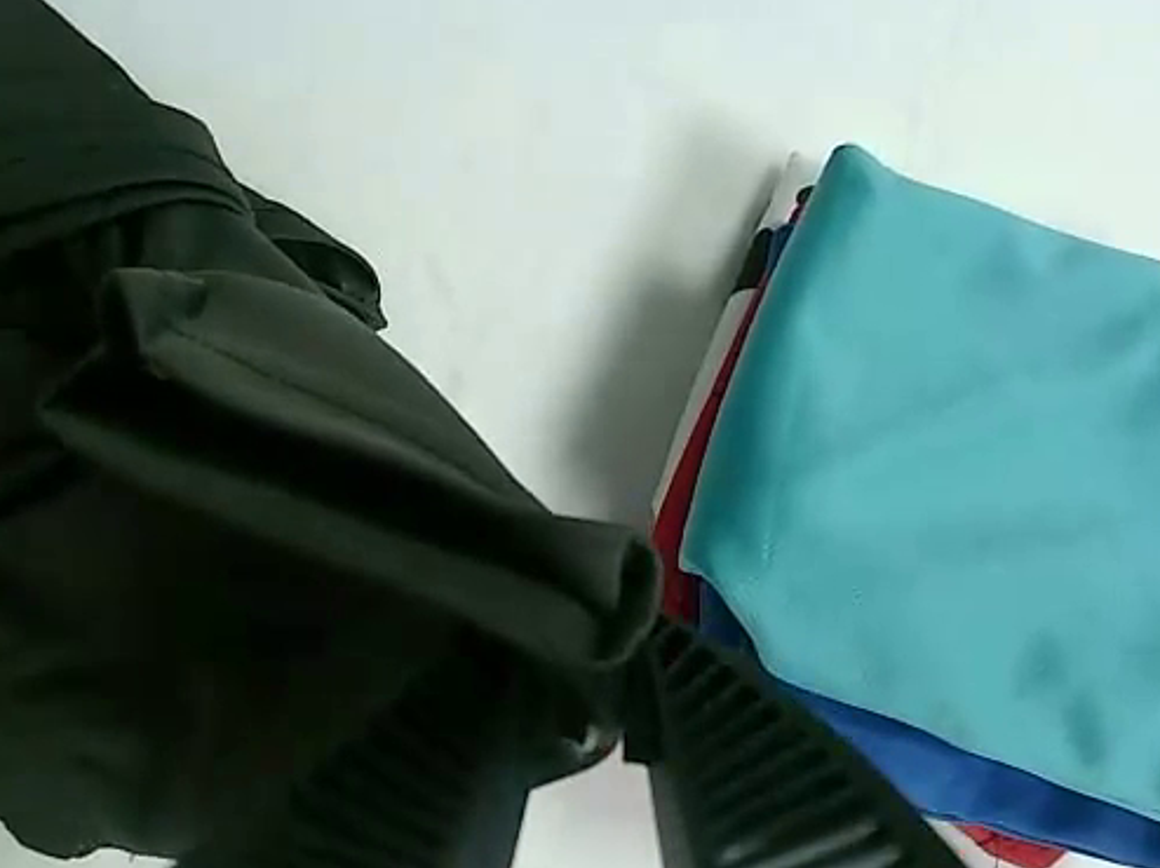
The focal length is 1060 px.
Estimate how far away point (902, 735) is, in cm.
24.2
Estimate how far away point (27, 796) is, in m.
0.228
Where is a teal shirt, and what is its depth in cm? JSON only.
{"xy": [1036, 498], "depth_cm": 24.6}
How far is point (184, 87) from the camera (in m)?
0.292
